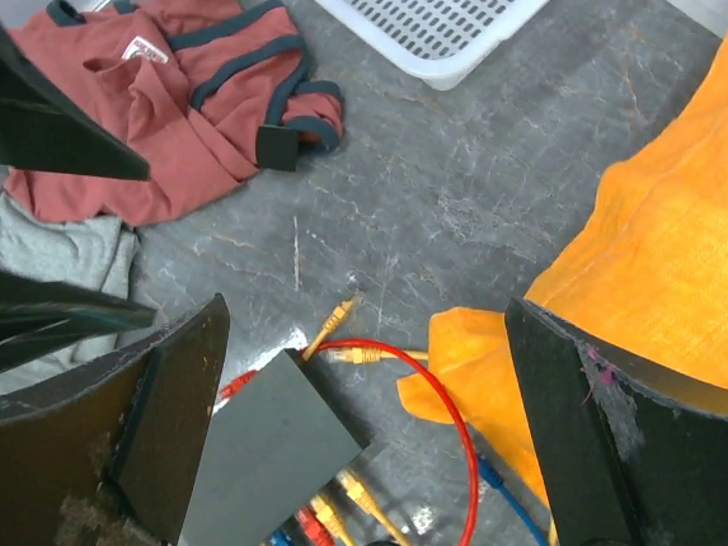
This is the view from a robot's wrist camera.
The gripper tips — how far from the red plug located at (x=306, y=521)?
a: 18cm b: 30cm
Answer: b
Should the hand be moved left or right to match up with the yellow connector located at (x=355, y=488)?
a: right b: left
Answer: b
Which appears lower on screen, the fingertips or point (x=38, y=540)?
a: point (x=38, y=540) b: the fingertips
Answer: a
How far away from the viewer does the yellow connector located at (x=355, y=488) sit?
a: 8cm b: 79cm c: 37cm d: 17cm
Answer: c
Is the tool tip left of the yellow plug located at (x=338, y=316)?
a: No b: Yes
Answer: a
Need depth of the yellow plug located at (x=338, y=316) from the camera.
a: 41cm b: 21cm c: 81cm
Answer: a
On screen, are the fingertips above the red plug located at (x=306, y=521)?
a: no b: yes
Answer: b
